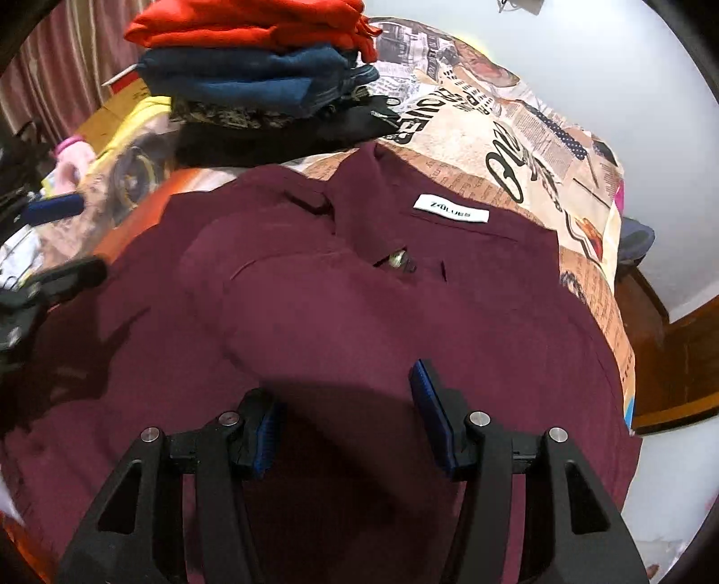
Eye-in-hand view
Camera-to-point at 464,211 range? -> Roughly 20.8 cm.
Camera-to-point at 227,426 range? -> Roughly 7.0 cm.
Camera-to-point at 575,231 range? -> Roughly 22.7 cm.
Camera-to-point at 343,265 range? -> Roughly 13.9 cm.
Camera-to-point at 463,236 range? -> Roughly 19.1 cm.
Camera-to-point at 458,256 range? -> Roughly 17.9 cm.
